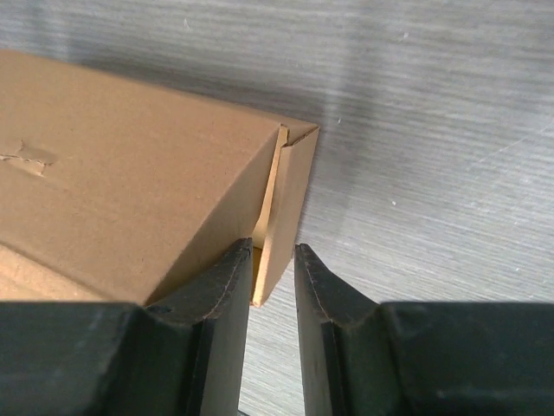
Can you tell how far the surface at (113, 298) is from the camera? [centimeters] It's about 9.2 cm away.
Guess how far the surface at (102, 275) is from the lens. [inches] Depth: 3.8 in.
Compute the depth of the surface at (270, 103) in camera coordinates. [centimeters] I'd estimate 19.0 cm.
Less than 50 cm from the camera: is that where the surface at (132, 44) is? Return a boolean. True
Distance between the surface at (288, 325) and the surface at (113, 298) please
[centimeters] Roughly 17.2 cm in a straight line.
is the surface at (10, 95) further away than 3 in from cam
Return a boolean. True
